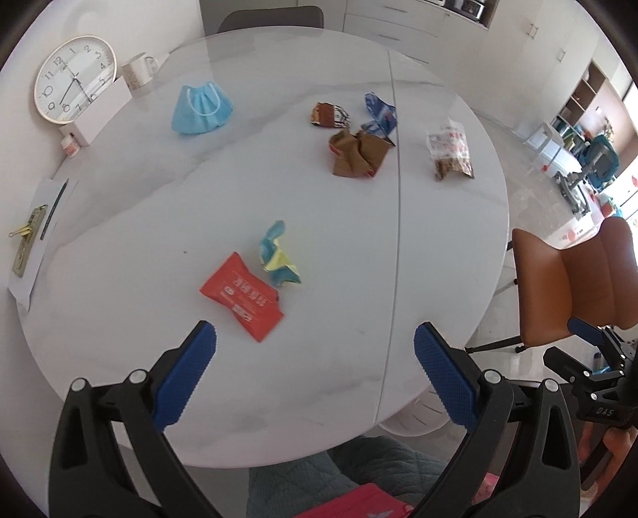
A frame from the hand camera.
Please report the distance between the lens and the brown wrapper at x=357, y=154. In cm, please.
30.0 cm.
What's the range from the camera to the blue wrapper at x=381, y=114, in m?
0.324 m.
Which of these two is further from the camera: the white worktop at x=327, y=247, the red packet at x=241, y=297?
The white worktop.
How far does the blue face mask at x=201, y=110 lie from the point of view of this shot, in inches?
12.0 in.
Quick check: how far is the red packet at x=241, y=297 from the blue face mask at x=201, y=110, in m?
0.306 m.
